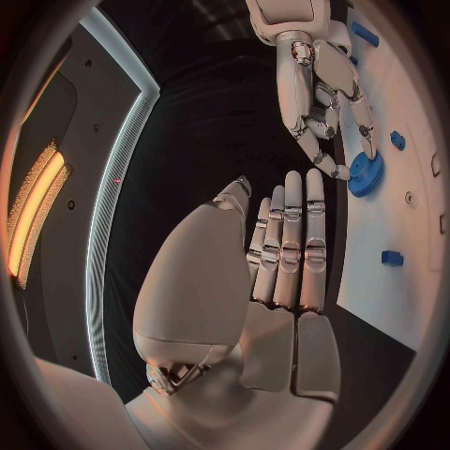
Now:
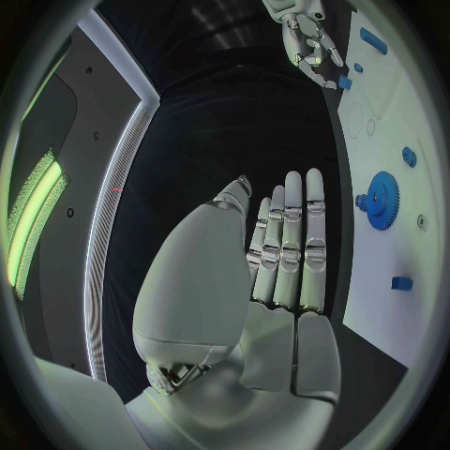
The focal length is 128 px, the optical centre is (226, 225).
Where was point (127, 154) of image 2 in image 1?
[127, 146]
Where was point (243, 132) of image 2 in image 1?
[244, 124]
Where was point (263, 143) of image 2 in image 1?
[264, 135]
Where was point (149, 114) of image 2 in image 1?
[149, 105]
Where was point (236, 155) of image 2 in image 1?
[237, 146]
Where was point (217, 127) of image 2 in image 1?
[217, 118]
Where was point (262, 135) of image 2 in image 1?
[262, 127]
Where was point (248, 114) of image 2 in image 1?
[249, 106]
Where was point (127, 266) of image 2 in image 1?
[128, 257]
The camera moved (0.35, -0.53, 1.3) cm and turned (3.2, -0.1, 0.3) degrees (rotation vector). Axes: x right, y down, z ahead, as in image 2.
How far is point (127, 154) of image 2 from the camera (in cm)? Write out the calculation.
Match in image 1: (127, 146)
Lens distortion: too large to triangulate
Depth by eye ≈ 101.7 cm
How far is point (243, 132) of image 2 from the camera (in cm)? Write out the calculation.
Match in image 1: (244, 124)
Lens distortion: too large to triangulate
Depth by eye ≈ 67.3 cm
